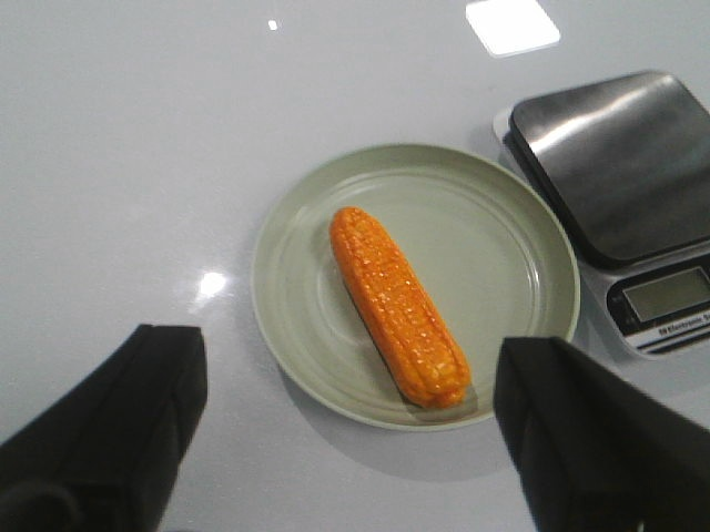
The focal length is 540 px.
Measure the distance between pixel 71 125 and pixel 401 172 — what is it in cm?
26.0

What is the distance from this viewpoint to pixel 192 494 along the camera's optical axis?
292 mm

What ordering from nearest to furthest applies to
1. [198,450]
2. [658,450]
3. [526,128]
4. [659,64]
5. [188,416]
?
[658,450], [188,416], [198,450], [526,128], [659,64]

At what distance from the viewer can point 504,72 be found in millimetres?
456

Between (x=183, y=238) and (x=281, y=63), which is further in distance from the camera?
(x=281, y=63)

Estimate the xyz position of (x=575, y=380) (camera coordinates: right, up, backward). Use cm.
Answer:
(3.7, -2.3, -9.2)

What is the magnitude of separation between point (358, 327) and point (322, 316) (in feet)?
0.079

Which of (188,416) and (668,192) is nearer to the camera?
(188,416)

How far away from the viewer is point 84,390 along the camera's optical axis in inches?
3.45

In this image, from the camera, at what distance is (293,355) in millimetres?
314

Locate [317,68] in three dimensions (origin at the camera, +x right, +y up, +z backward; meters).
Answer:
(-0.032, 0.146, -0.460)

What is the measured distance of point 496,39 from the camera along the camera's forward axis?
47.8cm

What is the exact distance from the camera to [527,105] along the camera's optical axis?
15.15 inches

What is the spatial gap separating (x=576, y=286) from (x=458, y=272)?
0.233 ft

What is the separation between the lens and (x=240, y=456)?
0.993 feet

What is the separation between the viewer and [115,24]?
0.490 metres

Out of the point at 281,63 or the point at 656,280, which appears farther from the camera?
the point at 281,63

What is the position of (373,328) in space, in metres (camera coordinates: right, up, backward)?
(0.010, -0.050, -0.309)

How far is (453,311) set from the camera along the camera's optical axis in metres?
0.340

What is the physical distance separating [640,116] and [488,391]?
0.223m

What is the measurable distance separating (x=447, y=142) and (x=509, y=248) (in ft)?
0.341

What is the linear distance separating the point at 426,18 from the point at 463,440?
0.365 metres

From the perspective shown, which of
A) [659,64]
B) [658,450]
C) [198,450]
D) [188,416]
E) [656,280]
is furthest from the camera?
[659,64]
